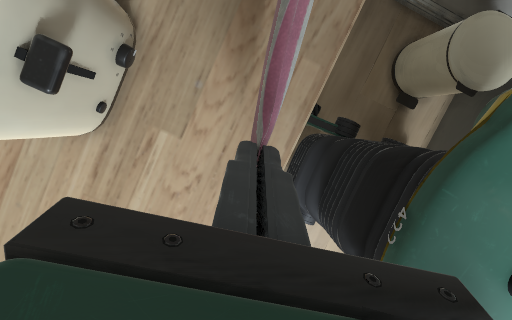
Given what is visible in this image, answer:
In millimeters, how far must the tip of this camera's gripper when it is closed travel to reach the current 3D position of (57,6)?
172

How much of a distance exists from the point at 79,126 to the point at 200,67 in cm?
14.6

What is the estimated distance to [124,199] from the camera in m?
0.356

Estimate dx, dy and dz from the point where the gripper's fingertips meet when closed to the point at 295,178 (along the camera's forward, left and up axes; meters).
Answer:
(0.614, -0.113, -0.052)

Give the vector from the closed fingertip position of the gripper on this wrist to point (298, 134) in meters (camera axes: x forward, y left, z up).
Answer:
(0.171, -0.054, 0.032)

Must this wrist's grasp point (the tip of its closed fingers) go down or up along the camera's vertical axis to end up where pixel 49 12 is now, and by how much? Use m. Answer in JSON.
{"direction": "up", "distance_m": 0.099}

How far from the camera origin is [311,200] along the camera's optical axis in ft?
2.563

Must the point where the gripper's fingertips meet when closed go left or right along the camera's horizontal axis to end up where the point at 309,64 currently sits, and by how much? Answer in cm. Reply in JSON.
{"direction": "right", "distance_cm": 6.6}

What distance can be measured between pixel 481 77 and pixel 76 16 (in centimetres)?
111.1

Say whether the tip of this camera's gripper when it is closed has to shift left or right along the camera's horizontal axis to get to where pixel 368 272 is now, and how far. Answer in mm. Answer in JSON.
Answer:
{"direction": "right", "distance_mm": 30}

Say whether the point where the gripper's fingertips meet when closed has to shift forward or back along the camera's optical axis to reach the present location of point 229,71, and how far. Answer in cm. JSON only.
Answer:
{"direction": "forward", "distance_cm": 15.5}

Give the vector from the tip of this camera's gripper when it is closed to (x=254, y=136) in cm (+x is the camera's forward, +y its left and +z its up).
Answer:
(1.1, 0.1, 1.7)

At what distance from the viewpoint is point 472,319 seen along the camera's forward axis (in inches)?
2.63

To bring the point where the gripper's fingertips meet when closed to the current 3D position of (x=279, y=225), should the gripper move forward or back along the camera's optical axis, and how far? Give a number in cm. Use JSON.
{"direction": "back", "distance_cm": 8.5}

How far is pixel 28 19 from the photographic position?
17.7cm

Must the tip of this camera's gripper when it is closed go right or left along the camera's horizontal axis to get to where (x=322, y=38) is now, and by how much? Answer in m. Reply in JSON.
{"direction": "right", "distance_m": 0.081}

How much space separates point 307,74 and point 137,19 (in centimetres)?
21.0

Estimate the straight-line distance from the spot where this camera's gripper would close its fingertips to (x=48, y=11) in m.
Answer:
0.170

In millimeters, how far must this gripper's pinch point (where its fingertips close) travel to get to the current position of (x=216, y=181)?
183

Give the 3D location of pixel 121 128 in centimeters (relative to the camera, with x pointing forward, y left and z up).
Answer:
(34.3, 16.4, 3.8)
